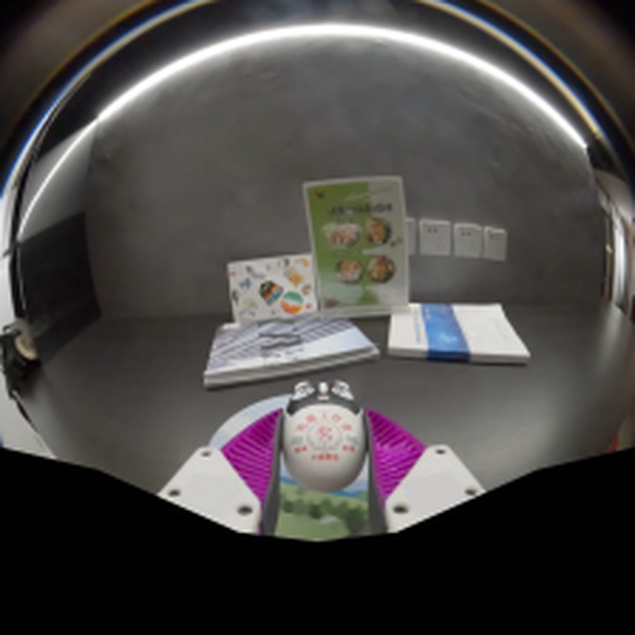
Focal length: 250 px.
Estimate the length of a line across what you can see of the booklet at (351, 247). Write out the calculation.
Physical size ≈ 21.4 cm
Edge pixels: (311, 250), (408, 243)
Size in the image = sqrt((408 - 311)^2 + (250 - 243)^2) = 97 px
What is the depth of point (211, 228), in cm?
58.9
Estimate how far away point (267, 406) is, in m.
0.329
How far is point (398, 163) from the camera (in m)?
0.501
